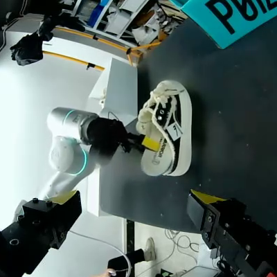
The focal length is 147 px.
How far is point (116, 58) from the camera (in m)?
2.04
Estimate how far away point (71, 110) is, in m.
0.42
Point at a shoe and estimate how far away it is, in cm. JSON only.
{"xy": [167, 135], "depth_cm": 29.2}
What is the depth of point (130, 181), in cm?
52.3
